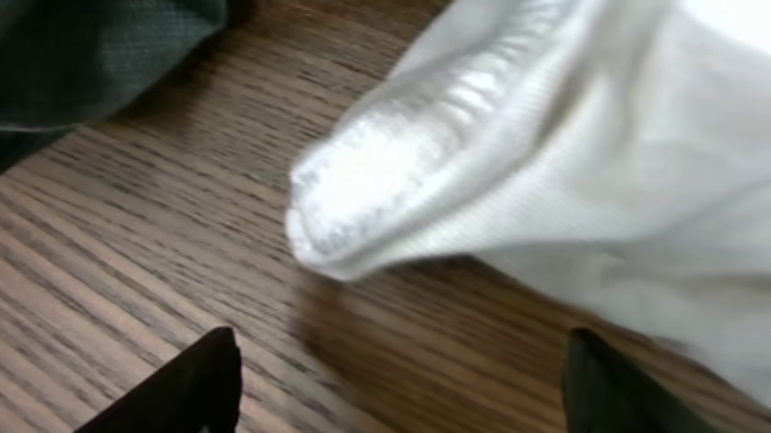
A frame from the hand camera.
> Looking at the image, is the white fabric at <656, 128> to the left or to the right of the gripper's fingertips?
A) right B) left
A)
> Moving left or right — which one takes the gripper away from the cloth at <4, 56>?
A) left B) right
B)
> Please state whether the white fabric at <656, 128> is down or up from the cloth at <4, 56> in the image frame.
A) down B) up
A)
